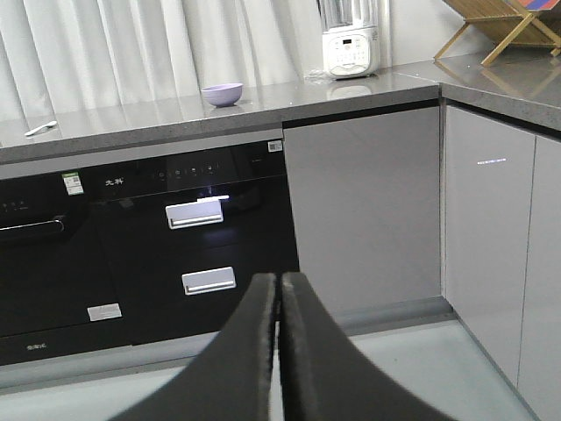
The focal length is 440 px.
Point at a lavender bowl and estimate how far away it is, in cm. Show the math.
Location: (221, 96)
Endpoints: (204, 98), (241, 92)
Span in the image = sqrt((241 - 204)^2 + (98 - 92)^2) = 37 px
Physical span ≈ 11.8 cm
Distance = focal length * physical span / span in the image = 440 * 11.8 / 37 = 140.3 cm
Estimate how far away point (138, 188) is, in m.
1.252
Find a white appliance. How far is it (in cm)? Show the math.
Location: (342, 59)
Endpoints: (323, 39), (378, 36)
Span in the image = sqrt((378 - 323)^2 + (39 - 36)^2) = 55 px
Physical span ≈ 19.5 cm
Distance = focal length * physical span / span in the image = 440 * 19.5 / 55 = 156.0 cm
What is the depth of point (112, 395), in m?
1.437
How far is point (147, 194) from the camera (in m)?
1.260
